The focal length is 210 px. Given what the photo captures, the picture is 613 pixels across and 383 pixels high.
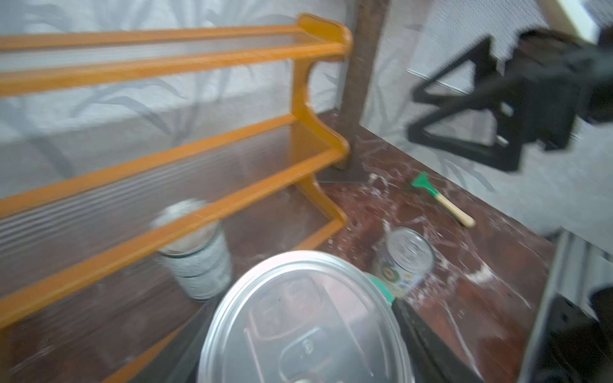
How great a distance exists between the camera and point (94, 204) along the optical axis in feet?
0.796

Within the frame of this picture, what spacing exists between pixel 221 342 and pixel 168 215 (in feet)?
0.709

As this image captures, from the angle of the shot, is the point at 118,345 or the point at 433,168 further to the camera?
the point at 433,168

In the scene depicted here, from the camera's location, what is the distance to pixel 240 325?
8.3cm

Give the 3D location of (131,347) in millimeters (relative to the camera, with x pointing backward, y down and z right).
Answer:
(-280, 192, -227)

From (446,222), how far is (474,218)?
8.2cm

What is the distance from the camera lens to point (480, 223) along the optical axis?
1.636ft

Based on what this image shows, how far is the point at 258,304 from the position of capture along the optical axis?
89mm

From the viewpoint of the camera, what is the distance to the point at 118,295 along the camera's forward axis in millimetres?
319

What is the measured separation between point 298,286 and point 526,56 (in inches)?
7.85

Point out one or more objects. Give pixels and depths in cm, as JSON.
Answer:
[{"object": "shelf", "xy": [166, 66], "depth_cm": 17.2}]

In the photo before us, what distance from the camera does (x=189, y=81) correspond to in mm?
507

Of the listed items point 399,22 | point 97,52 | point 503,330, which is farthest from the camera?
point 399,22

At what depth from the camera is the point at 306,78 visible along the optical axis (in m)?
0.359

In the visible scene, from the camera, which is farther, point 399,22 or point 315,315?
point 399,22

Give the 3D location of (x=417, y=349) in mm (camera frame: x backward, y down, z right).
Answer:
(-71, 49, 37)

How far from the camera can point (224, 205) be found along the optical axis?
251mm

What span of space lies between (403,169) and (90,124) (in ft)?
2.415
